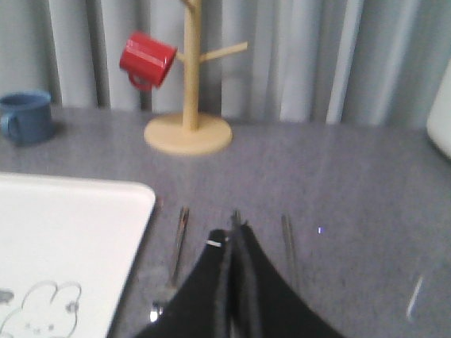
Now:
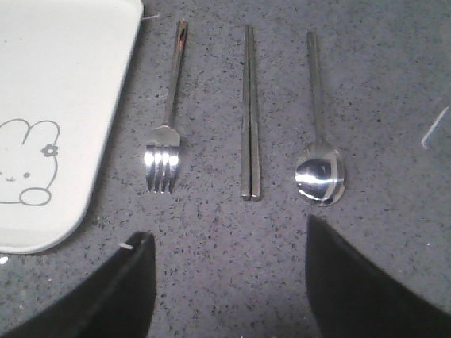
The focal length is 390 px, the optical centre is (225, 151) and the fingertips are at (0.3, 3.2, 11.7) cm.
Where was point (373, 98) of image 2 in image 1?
[337, 264]
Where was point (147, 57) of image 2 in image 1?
[156, 234]
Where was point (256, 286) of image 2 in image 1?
out of view
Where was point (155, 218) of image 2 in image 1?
out of view
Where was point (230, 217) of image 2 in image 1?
out of view
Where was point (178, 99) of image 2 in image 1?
[179, 265]
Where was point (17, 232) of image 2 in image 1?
out of view
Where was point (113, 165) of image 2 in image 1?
[123, 319]
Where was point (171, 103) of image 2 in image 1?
[173, 269]
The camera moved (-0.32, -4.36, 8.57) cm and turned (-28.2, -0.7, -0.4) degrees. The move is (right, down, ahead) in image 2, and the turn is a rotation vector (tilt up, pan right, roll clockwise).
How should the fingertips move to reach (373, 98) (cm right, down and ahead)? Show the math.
Same point in image 1: (337, 264)
Lens distortion: small
Without the rotation = (337, 264) rotated by (28.2, 0.7, 0.4) degrees = (340, 69)
Disparity in x = 340 - 373 = -33 px
Pixels from centre = 340 - 225 = 115 px
Depth = (focal length * move right - pixels from centre * move ahead) / disparity = (390 * (-0.32) - 115 * 8.57) / (-33) = (-124.8 - 985.55) / (-33) = -1110.35 / (-33) = 33.6 cm
Right of the camera = (x - centre x) * depth / focal length = (373 - 225) * 33.6 / 390 = 12.8 cm
Down from the camera = (y - centre y) * depth / focal length = (98 - 151) * 33.6 / 390 = -4.6 cm
Offset = (right, down, depth) - fingertips = (12.8, -4.6, 33.6) - (0.3, 3.2, 11.7) = (12.5, -7.8, 21.9) cm
Between the fingers? no
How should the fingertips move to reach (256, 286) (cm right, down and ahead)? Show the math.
Same point in image 1: out of view, so can't triangulate
Depth ~ 24.2 cm
Right of the camera = (x - centre x) * depth / focal length = (256 - 225) * 24.2 / 390 = 1.9 cm
Down from the camera = (y - centre y) * depth / focal length = (286 - 151) * 24.2 / 390 = 8.4 cm
Offset = (right, down, depth) - fingertips = (1.9, 8.4, 24.2) - (0.3, 3.2, 11.7) = (1.6, 5.2, 12.5) cm
Between the fingers? no
